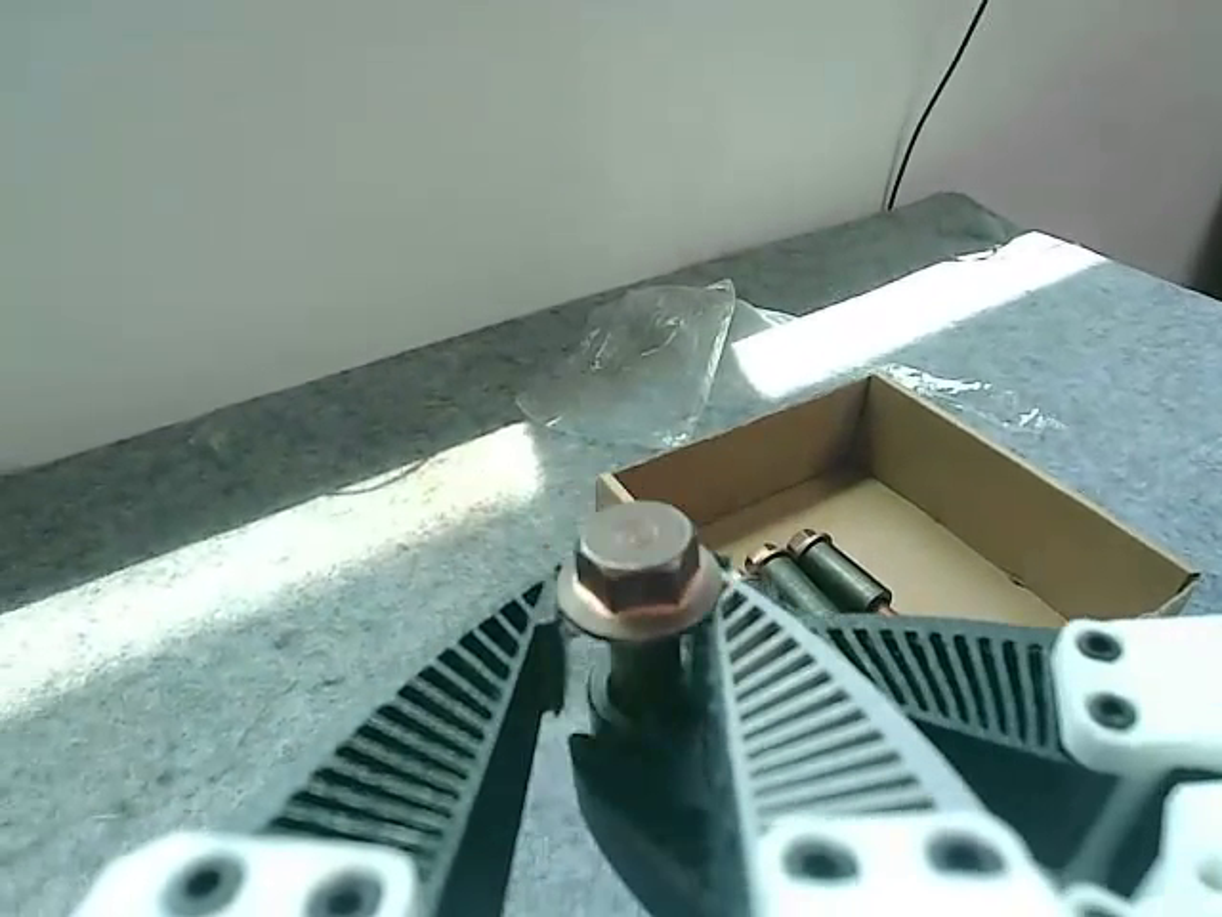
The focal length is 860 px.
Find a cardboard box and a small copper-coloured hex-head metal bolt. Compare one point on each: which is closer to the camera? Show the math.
Cardboard box: at (974, 535), depth ≈ 37.1 cm
Small copper-coloured hex-head metal bolt: at (638, 581), depth ≈ 10.6 cm
Comparison: 10.6 < 37.1
Answer: small copper-coloured hex-head metal bolt
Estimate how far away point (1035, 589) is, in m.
0.352
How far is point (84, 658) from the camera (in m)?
0.326
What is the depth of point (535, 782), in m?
0.285
